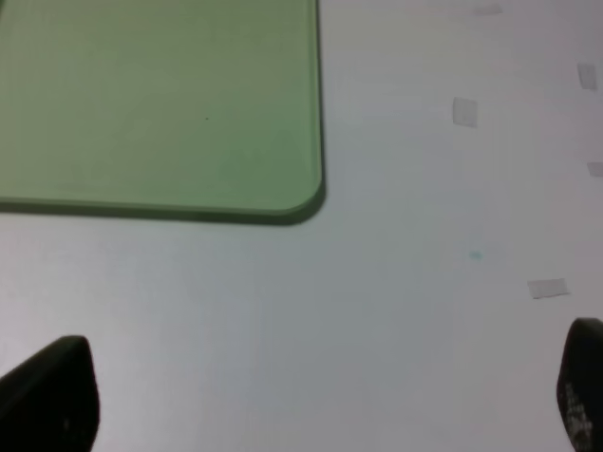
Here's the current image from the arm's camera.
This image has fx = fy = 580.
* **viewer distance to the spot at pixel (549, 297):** 38.8 cm
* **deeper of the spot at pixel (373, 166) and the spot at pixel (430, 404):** the spot at pixel (373, 166)
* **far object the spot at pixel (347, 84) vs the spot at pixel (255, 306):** the spot at pixel (347, 84)
